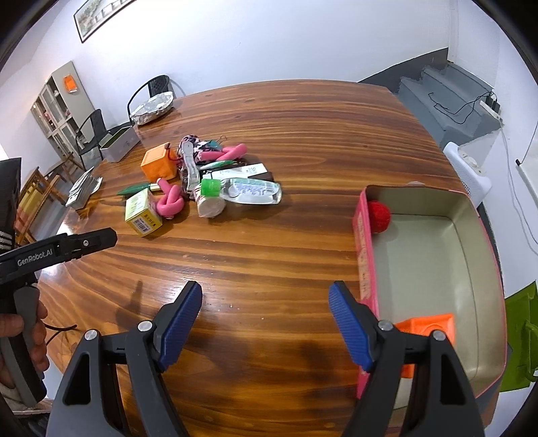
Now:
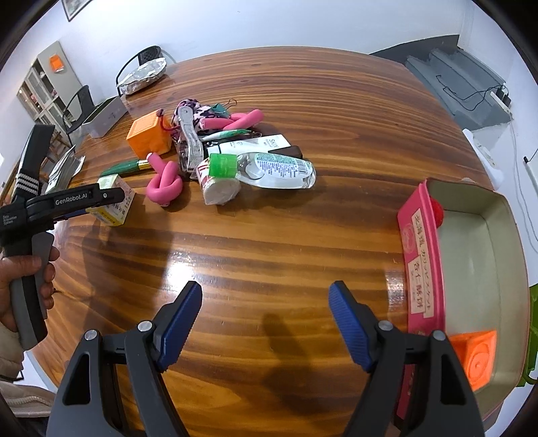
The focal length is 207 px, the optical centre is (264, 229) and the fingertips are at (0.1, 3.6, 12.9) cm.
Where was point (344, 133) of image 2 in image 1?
[315, 158]
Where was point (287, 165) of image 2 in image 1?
[258, 186]
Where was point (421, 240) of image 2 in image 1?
[362, 237]
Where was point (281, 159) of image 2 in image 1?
[253, 182]
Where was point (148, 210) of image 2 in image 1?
[157, 222]
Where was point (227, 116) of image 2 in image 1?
[219, 150]
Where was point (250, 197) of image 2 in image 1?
[234, 211]
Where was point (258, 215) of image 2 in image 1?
[238, 225]
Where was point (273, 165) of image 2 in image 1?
[246, 186]
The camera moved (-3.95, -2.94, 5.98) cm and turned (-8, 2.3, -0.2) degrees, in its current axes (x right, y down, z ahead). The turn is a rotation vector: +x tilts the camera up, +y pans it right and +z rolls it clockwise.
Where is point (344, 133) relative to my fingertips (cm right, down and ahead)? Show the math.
In image 1: (315, 158)
Lens distortion: too large to triangulate
Depth by eye: about 25.0 cm
Right of the camera: about 11.1 cm
Down from the camera: about -13.4 cm
From the fingertips = (right, down, depth) - fingertips = (11.1, -13.4, 25.0) - (0.1, 3.6, 12.9) = (11.0, -17.0, 12.1) cm
Is that point where the fingertips would close? no
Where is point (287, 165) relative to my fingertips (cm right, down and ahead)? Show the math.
In image 1: (258, 186)
Lens distortion: small
Without the rotation = (258, 186) rotated by (8, -2.3, 0.2) degrees = (249, 155)
Disparity in x = 249 - 287 = -38 px
Pixels from centre = 249 - 264 = -15 px
Depth = (focal length * move right - pixels from centre * move ahead) / disparity = (207 * (-3.95) - (-15) * 5.98) / (-38) = (-817.65 - (-89.7)) / (-38) = -727.95 / (-38) = 19.2 cm
Right of the camera: about 2.3 cm
Down from the camera: about -6.2 cm
From the fingertips = (right, down, depth) - fingertips = (2.3, -6.2, 19.2) - (0.1, 3.6, 12.9) = (2.2, -9.8, 6.3) cm
Is that point where the fingertips would close? no
